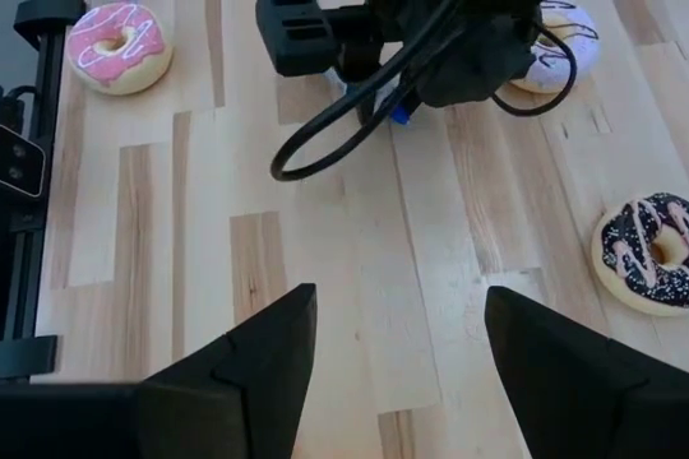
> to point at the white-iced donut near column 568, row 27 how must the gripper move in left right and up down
right: 15.2 centimetres, then up: 9.4 centimetres
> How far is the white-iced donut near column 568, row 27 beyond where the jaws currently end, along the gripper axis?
26.8 centimetres
